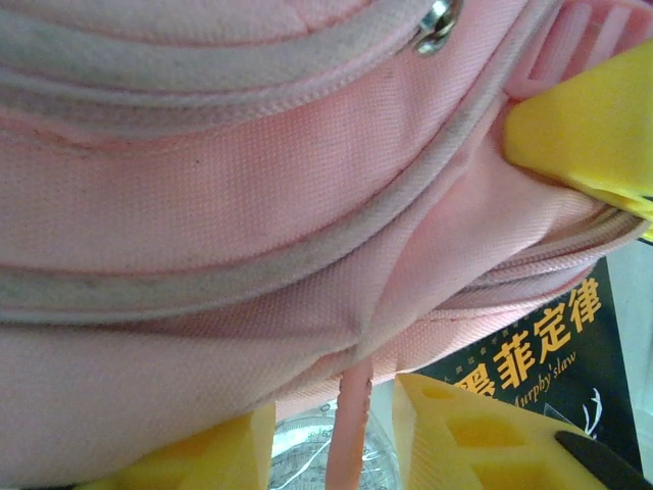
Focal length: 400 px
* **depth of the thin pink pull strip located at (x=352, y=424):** 84 mm
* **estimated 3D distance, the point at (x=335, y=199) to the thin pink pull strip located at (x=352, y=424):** 47 mm
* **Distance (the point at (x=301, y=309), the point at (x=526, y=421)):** 43 mm
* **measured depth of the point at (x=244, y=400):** 67 mm
